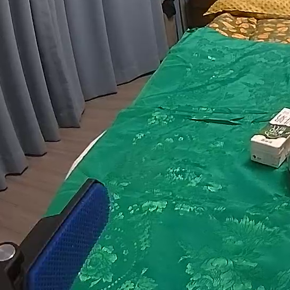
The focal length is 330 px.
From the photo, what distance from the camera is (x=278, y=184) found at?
0.42 meters

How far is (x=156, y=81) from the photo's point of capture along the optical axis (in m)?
0.78

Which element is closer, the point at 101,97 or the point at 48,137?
the point at 48,137

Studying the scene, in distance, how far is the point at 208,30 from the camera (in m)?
0.95

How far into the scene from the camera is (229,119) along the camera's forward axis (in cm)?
59.0

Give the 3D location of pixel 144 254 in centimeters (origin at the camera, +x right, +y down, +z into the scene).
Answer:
(-0.7, 12.9, 37.4)

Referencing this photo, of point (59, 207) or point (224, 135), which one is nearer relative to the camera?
point (59, 207)

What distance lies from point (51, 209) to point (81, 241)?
394 mm

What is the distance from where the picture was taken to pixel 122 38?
6.347 feet

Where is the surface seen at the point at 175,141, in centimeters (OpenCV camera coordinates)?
(5.3, -0.7, 56.4)

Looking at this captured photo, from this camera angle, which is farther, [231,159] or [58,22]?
[58,22]

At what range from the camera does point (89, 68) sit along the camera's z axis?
184.8 centimetres

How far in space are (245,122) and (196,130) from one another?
0.300 ft

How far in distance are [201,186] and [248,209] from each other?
81 millimetres

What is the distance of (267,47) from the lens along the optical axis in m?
0.87

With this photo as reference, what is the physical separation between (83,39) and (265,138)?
1508 millimetres

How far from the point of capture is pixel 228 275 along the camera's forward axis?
1.064ft

